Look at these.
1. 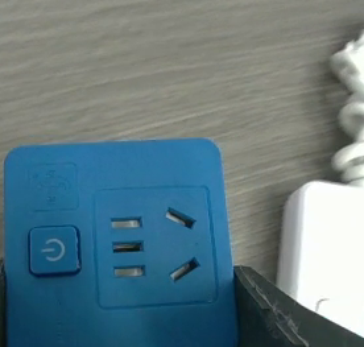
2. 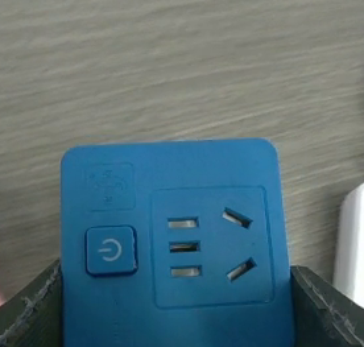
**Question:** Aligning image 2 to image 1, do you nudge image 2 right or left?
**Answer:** left

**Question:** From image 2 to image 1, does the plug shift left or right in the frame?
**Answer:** left

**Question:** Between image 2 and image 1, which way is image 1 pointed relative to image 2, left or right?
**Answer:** right

